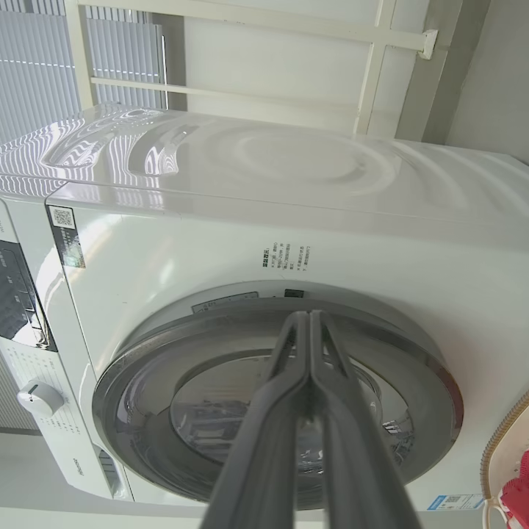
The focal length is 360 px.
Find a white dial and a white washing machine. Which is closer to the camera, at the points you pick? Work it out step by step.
White dial: at (38, 397), depth ≈ 50.1 cm
White washing machine: at (153, 226), depth ≈ 36.6 cm
Depths: 36.6 < 50.1
Closer to the camera: white washing machine
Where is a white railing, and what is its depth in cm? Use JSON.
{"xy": [375, 34], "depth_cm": 102.3}
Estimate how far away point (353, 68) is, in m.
1.128
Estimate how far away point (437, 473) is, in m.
0.620
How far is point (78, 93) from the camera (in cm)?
115.6
